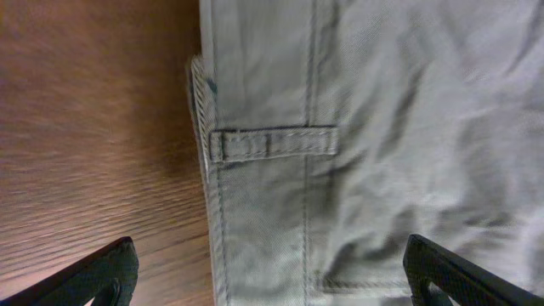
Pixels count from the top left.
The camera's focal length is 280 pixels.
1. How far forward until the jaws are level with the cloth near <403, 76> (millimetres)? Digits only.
45
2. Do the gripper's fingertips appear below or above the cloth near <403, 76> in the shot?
below
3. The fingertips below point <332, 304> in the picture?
no
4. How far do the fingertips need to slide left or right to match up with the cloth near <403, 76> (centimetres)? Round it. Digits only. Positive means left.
-5
